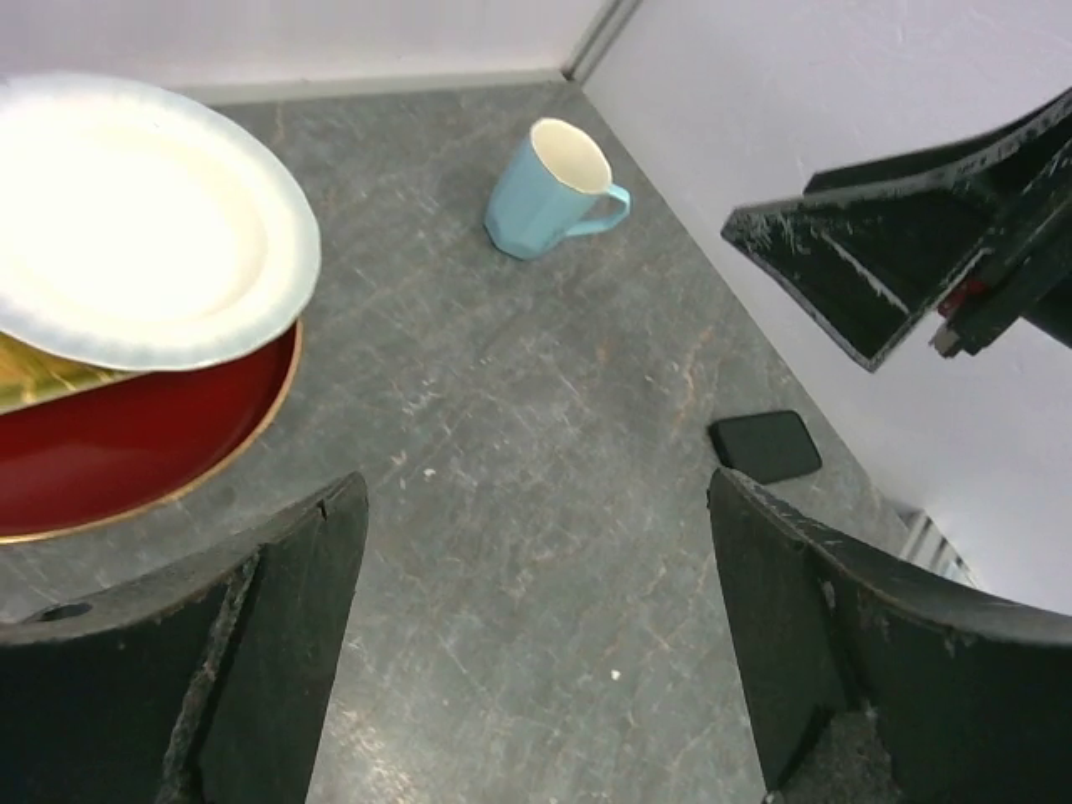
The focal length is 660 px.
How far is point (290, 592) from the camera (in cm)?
10.4
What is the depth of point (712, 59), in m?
0.77
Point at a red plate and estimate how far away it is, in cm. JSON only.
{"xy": [94, 456], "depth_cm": 37.0}
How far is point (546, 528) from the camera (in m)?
0.51
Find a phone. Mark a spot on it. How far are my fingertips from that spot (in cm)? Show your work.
Where the fingertips would meet: at (538, 486), depth ≈ 14.9 cm
Phone: at (767, 448), depth ≈ 69.1 cm
Forward = object depth - fingertip depth = 69.1 - 14.9 = 54.2 cm
Right of the fingertips ≈ 23.5 cm
Down from the fingertips ≈ 2.7 cm
Straight-line distance = √(forward² + right² + down²) = √(54.2² + 23.5² + 2.7²) = 59.1 cm
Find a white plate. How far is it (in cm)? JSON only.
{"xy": [161, 238], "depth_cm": 41.3}
